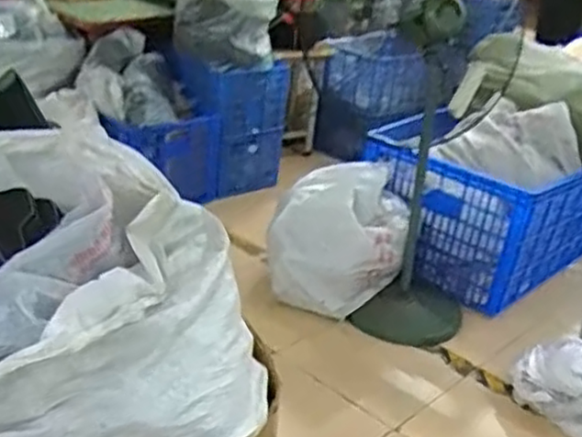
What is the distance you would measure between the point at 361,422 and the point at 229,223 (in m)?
1.193

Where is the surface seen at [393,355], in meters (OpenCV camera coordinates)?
(0.346, 0.467, 2.331)

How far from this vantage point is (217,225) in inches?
46.44

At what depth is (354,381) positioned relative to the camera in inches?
92.47

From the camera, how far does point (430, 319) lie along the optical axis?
255.2cm

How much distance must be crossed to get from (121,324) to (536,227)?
1.962 meters

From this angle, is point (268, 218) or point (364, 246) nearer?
point (364, 246)

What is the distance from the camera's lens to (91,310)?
794mm

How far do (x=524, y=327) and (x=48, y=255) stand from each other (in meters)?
2.058

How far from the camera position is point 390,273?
245.6 centimetres

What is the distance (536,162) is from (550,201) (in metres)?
0.184

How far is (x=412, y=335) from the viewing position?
2553 millimetres

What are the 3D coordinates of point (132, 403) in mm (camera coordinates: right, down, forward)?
(-187, 219, 802)

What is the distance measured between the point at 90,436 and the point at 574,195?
2.192 meters

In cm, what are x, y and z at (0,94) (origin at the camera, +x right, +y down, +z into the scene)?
(-58.9, -24.5, 145.9)

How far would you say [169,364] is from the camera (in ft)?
2.824

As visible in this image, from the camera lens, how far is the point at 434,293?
2.673m

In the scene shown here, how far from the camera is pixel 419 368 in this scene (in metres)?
2.325

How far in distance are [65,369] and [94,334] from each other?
62 mm
